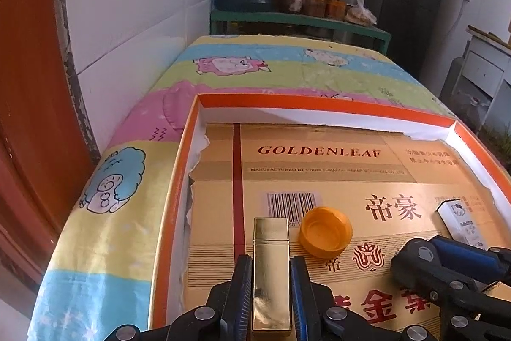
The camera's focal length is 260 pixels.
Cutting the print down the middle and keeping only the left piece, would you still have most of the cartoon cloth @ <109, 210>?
yes

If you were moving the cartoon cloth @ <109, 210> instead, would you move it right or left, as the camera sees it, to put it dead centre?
right

